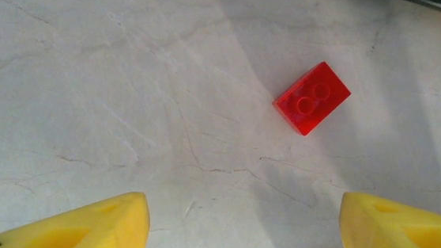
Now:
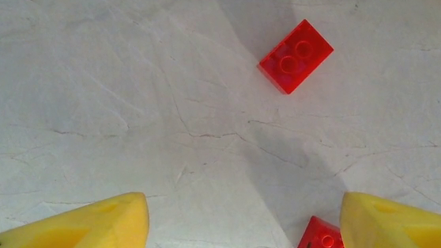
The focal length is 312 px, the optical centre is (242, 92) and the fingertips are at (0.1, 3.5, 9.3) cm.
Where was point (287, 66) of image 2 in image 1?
[304, 107]
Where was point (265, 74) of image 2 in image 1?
[280, 112]
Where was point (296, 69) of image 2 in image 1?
[313, 110]
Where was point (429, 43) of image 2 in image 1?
out of view
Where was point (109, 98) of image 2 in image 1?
[120, 127]
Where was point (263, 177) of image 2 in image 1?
[271, 215]
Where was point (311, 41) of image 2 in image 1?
[329, 83]
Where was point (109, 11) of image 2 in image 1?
[126, 38]
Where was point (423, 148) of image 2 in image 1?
[430, 192]
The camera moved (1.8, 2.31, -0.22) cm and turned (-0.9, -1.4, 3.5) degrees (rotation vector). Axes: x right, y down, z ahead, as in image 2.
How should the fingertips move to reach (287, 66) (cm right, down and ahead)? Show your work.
Same point in image 1: (304, 107)
Lens distortion: small
Corrected for the turn = (304, 107) rotated by (0.9, 1.4, -3.5) degrees = (313, 98)
Shift in y = 98 - 66 = 32 px
Pixels from centre = 98 - 92 = 6 px
Depth = (focal length * move down - pixels from centre * move ahead) / shift = (312 * 2.31 - 6 * (-0.22)) / 32 = (720.72 - (-1.32)) / 32 = 722.04 / 32 = 22.6 cm
Right of the camera = (x - centre x) * depth / focal length = (287 - 242) * 22.6 / 312 = 3.3 cm
Down from the camera = (y - centre y) * depth / focal length = (66 - 92) * 22.6 / 312 = -1.9 cm
From the fingertips = (right, down, depth) - fingertips = (3.3, -1.9, 22.6) - (0.1, 3.5, 9.3) = (3.2, -5.4, 13.3) cm
Between the fingers? no
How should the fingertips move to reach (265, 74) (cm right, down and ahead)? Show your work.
Same point in image 1: (280, 112)
Lens distortion: small
Corrected for the turn = (280, 112) rotated by (0.9, 1.4, -3.5) degrees = (289, 105)
Shift in y = 105 - 74 = 31 px
Pixels from centre = 105 - 92 = 13 px
Depth = (focal length * move down - pixels from centre * move ahead) / shift = (312 * 2.31 - 13 * (-0.22)) / 31 = (720.72 - (-2.86)) / 31 = 723.58 / 31 = 23.3 cm
Right of the camera = (x - centre x) * depth / focal length = (265 - 242) * 23.3 / 312 = 1.7 cm
Down from the camera = (y - centre y) * depth / focal length = (74 - 92) * 23.3 / 312 = -1.3 cm
From the fingertips = (right, down, depth) - fingertips = (1.7, -1.3, 23.3) - (0.1, 3.5, 9.3) = (1.6, -4.8, 14.0) cm
Between the fingers? no
